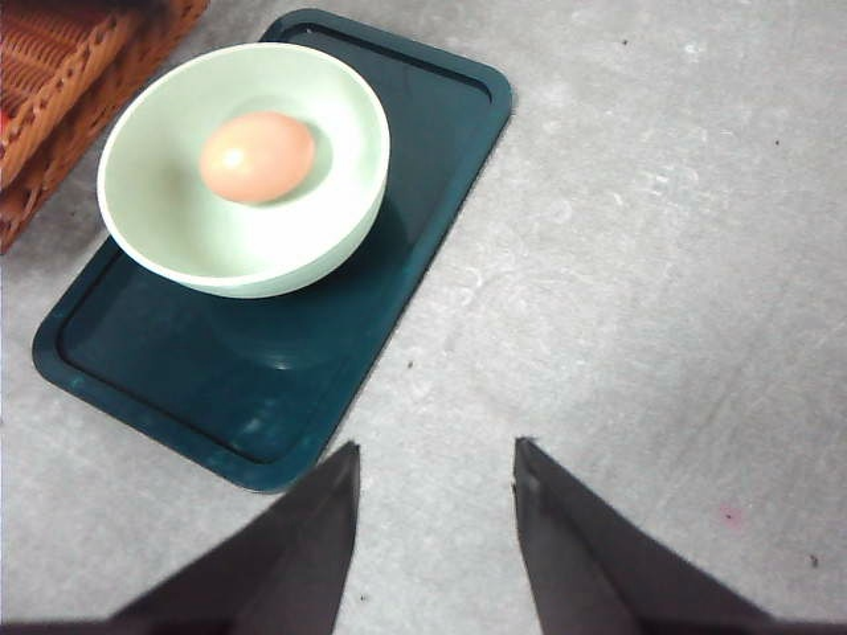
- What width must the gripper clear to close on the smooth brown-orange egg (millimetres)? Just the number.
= 58
